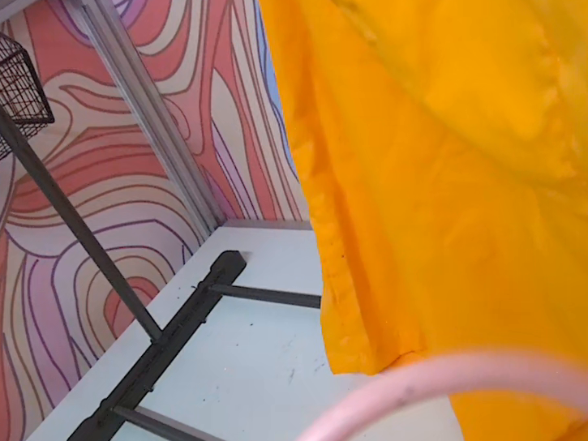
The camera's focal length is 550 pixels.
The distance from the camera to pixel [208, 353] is 0.608 m.
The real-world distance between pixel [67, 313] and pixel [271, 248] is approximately 0.297 m.
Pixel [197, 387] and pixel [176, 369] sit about 0.055 m from each other.
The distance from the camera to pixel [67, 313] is 0.739 m.
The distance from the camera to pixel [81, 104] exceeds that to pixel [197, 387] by 0.193 m.
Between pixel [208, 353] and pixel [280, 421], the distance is 0.158 m.
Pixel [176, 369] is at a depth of 0.611 m.
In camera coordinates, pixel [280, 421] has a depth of 0.478 m.
